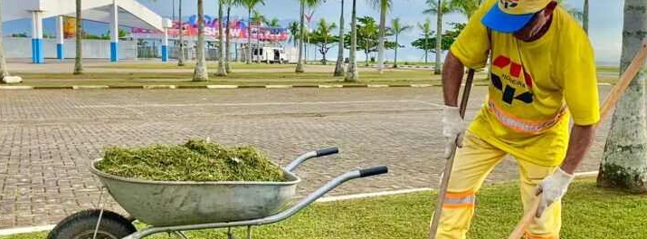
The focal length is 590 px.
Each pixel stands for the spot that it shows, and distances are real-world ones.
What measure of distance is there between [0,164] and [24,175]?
0.77 metres

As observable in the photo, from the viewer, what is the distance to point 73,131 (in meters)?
9.48

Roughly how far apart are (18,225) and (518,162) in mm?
3640

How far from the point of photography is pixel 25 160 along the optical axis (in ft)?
23.0

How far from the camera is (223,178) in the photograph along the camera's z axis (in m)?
2.82

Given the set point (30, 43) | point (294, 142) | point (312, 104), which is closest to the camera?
point (294, 142)

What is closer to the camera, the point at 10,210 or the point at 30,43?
the point at 10,210

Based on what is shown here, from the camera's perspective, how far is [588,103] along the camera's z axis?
8.99ft

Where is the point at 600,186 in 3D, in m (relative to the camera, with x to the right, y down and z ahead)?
(2.71, 0.66, 5.76)

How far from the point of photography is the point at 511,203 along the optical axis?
526 cm

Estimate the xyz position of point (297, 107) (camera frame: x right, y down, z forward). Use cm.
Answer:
(-64, -30, 1446)

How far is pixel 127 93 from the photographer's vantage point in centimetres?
1737

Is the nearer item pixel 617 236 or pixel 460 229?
pixel 460 229

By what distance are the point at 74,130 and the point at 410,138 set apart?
5.42 meters

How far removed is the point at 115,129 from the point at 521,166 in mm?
7927

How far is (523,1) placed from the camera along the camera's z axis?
267cm

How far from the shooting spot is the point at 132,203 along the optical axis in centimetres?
276

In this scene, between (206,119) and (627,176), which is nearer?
(627,176)

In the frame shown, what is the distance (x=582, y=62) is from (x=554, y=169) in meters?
0.69

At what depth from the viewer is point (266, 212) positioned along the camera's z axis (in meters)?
2.91

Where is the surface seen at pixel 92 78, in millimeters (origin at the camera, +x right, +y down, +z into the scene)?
(-9466, -1688, 24547)

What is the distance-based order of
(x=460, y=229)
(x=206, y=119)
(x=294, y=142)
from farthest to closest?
(x=206, y=119) → (x=294, y=142) → (x=460, y=229)

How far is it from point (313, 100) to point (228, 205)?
13.6 meters
